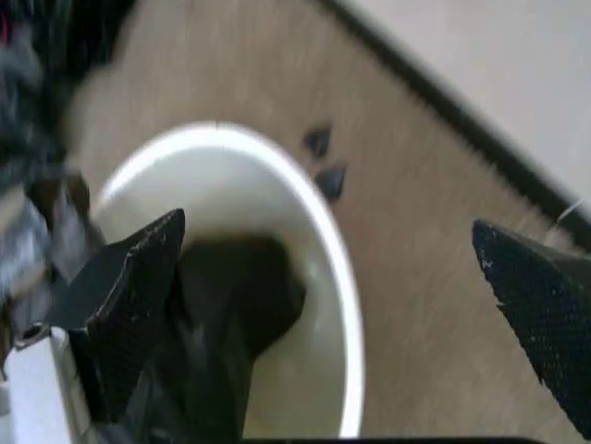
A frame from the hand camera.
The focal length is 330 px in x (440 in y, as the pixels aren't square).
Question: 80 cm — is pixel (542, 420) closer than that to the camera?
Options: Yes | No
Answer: Yes

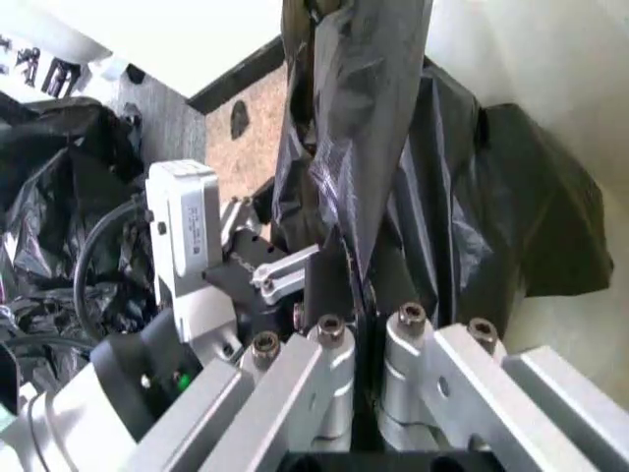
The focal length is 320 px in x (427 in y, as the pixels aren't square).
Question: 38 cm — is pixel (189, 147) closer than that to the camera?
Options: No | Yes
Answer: No

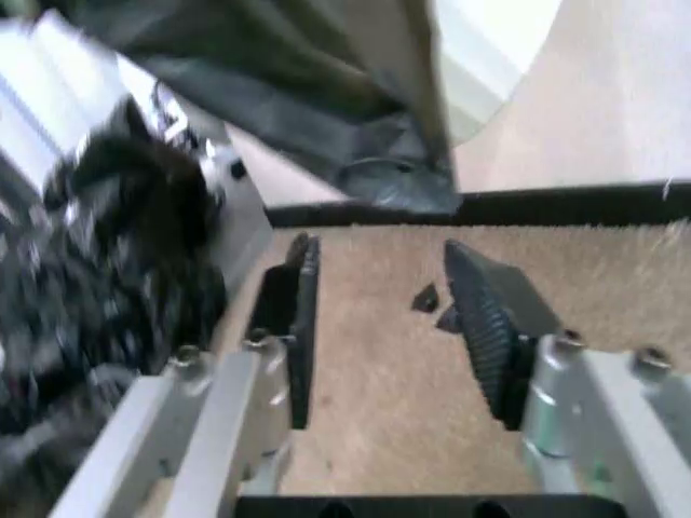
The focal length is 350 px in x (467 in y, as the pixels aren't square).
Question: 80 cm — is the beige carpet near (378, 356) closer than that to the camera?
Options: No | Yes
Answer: Yes

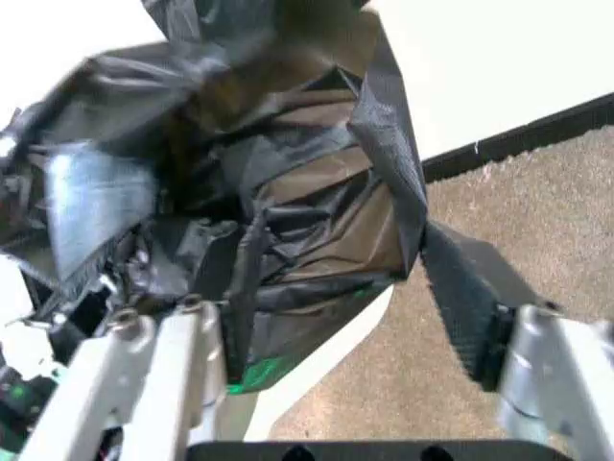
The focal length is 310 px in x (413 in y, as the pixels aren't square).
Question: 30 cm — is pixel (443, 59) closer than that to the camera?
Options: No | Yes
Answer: No

